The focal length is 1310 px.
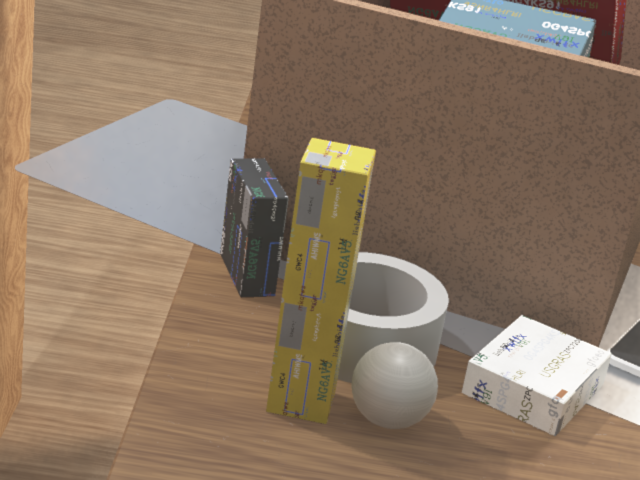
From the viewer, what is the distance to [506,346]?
0.92 m

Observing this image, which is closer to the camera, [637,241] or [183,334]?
[183,334]

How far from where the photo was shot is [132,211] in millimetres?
1091

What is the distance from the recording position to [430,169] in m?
0.97

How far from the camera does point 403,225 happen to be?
3.275ft

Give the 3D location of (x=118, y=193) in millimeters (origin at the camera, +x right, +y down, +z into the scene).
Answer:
(-172, -40, 1116)

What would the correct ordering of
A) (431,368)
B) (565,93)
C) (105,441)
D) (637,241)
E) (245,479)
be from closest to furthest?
(245,479) → (431,368) → (565,93) → (637,241) → (105,441)

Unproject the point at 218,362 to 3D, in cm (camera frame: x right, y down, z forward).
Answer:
(-7.1, 8.5, 90.9)

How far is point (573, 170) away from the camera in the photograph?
0.93 m

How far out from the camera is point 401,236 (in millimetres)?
1002

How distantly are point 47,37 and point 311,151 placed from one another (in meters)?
2.63

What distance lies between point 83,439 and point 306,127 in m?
1.01

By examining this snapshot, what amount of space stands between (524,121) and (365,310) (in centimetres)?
18.5

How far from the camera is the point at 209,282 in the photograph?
3.298 ft

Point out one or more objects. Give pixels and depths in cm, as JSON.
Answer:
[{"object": "box", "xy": [536, 374], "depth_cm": 89.7}]

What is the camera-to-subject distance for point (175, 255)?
7.843ft

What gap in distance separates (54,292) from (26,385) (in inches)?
10.97

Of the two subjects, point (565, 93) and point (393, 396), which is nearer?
point (393, 396)
